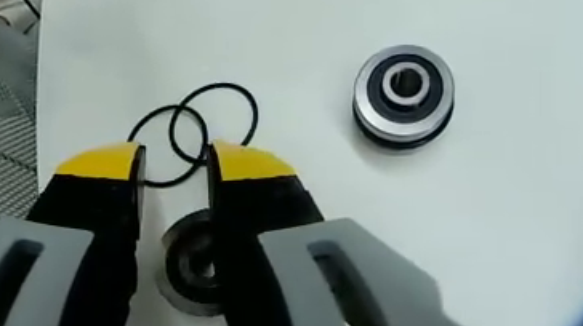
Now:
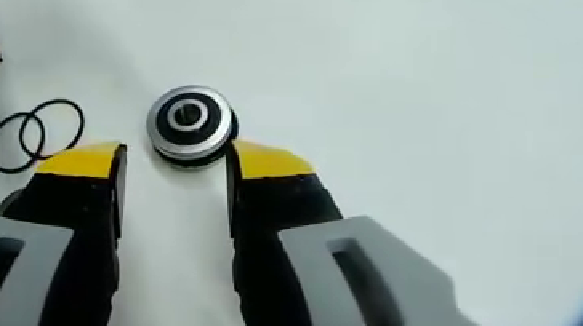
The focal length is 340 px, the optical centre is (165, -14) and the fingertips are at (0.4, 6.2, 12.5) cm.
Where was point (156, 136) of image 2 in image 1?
[368, 112]
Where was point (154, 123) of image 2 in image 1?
[365, 95]
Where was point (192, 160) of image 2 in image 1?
[408, 142]
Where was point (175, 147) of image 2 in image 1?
[391, 126]
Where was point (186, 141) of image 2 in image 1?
[403, 118]
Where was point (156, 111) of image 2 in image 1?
[365, 79]
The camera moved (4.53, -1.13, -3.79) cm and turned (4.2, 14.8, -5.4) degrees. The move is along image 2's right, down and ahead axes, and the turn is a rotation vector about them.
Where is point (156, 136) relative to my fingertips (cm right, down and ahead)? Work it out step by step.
Match in image 1: (368, 112)
Lens distortion: too large to triangulate
Depth by eye ≈ 14.9 cm
Right of the camera ≈ -0.4 cm
Down from the camera ≈ 7.1 cm
From the fingertips = (right, down, depth) - fingertips = (-0.4, 7.1, 14.9) - (0.4, 6.2, 12.5) = (-0.8, 0.9, 2.4) cm
Would closing now pinch that exact spot? no
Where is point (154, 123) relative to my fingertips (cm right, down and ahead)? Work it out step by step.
Match in image 1: (365, 95)
Lens distortion: too large to triangulate
Depth by eye ≈ 15.5 cm
Right of the camera ≈ -0.5 cm
Down from the camera ≈ 6.6 cm
From the fingertips = (right, down, depth) - fingertips = (-0.5, 6.6, 15.5) - (0.4, 6.2, 12.5) = (-0.9, 0.4, 3.0) cm
Would closing now pinch that exact spot? no
